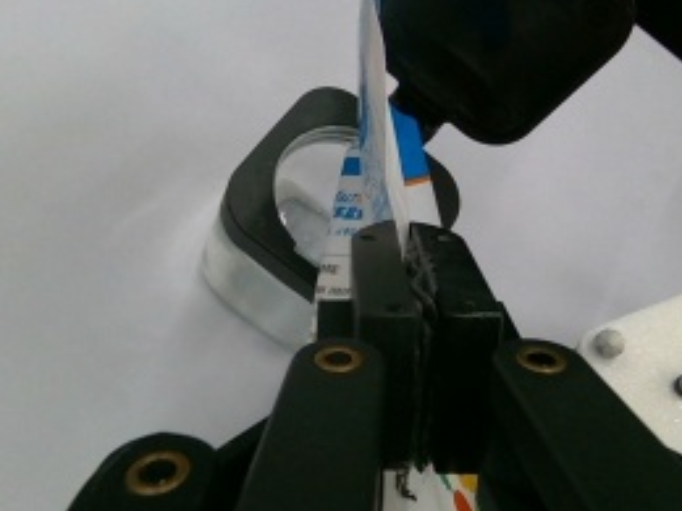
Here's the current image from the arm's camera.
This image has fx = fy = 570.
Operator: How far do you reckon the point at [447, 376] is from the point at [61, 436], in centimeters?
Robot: ~18.5 centimeters.
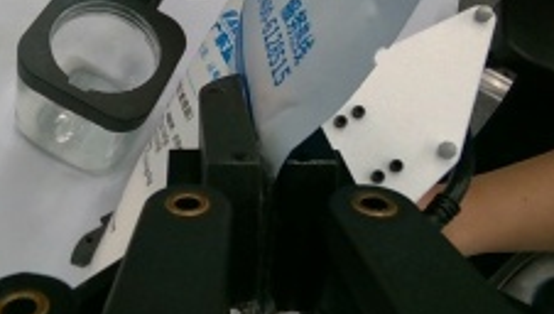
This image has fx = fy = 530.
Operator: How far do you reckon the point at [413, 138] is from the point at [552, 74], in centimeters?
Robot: ~33.5 centimeters.
